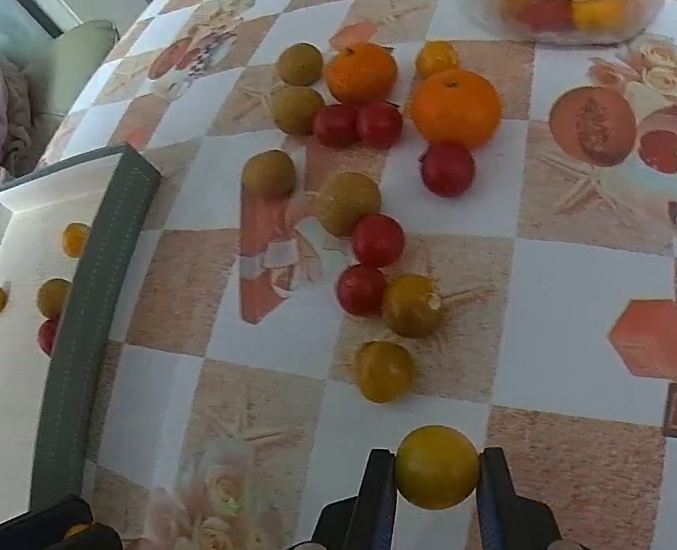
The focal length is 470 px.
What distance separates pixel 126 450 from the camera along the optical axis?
0.684 ft

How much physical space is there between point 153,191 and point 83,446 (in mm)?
155

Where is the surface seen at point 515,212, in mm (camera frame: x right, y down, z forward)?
(71, -27, 181)

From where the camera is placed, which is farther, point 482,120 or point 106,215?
point 106,215

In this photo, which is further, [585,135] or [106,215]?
[106,215]

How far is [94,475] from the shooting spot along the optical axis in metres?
0.212

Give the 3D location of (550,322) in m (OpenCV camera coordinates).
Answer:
(0.076, 0.016, 0.157)

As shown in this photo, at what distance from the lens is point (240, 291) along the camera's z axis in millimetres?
217

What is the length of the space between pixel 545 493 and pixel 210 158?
0.247 m

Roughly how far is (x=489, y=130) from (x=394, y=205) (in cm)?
5.3

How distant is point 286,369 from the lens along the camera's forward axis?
7.48 inches

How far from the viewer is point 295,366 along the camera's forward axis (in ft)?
0.620

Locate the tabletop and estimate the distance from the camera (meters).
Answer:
(598, 298), 0.153 meters

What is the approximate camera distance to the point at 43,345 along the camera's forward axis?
0.238 metres

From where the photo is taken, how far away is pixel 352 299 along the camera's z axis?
0.175 meters

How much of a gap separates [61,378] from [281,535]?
141 millimetres

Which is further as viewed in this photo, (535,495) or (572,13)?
(572,13)

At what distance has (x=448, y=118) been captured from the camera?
0.186 m
